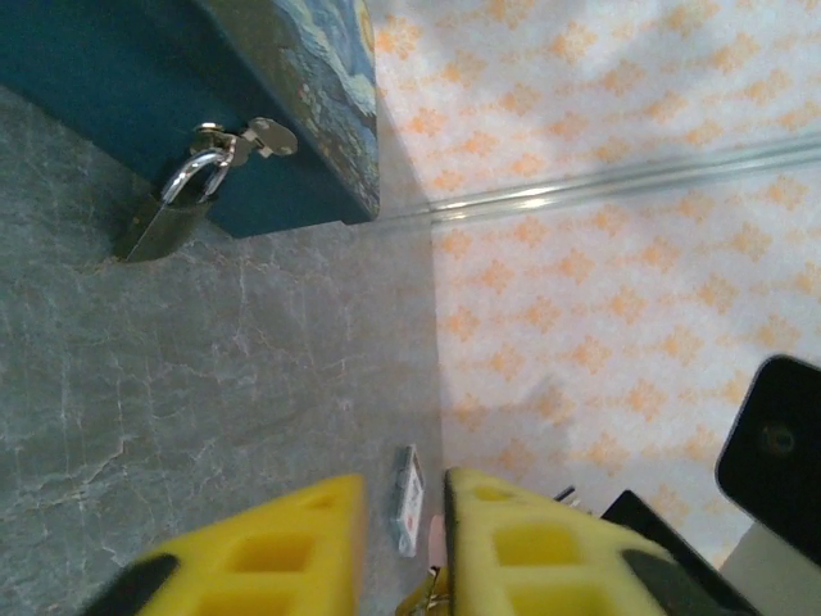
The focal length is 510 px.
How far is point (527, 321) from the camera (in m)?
0.781
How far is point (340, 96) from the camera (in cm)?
21.2
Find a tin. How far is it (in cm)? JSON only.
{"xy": [154, 89], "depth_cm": 15.0}
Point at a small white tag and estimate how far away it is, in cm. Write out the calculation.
Pixel: (406, 501)
Edge pixels: (400, 555), (414, 444)
Apparent span = sqrt((414 - 400)**2 + (555 - 444)**2) = 112 px
Actual span ~ 10.2 cm
Depth = focal length * actual span / apparent span = 510 * 10.2 / 112 = 46.4 cm
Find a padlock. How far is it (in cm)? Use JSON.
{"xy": [164, 220], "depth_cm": 17.4}
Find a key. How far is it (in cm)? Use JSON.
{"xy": [271, 137], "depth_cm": 17.2}
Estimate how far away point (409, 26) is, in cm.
53.9
